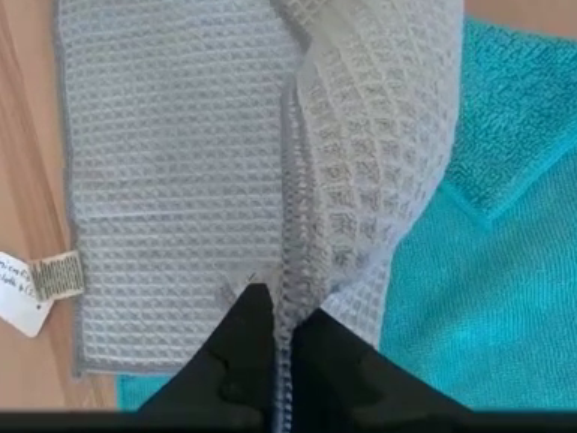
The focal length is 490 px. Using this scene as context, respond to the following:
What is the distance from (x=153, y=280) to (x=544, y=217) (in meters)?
0.20

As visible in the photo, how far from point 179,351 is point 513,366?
0.544ft

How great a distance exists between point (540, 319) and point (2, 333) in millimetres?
292

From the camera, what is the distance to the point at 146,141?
0.27 meters

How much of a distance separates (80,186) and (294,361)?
0.22 m

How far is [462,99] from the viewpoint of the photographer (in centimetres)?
26.1

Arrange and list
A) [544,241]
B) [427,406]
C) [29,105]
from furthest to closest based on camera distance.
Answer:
[29,105] → [544,241] → [427,406]

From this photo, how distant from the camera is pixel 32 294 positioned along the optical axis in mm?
270

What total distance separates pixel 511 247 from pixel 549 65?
0.306 ft

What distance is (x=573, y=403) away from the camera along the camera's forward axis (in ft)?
0.80

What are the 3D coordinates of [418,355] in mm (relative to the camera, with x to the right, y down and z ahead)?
(64, 70, 251)

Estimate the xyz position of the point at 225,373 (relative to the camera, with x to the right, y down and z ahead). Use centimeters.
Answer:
(-0.8, 2.1, 6.4)

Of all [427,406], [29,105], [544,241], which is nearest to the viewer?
[427,406]

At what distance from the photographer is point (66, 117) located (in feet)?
0.90

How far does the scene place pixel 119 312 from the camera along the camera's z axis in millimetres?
263

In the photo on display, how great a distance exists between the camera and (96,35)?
10.82 inches

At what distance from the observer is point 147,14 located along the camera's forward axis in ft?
0.89

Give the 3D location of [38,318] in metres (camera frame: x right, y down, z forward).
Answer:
(-0.146, 0.060, 0.268)

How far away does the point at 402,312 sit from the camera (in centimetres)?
25.5

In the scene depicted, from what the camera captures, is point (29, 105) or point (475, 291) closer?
point (475, 291)

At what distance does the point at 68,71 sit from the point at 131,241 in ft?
0.36

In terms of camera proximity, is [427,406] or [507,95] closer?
[427,406]
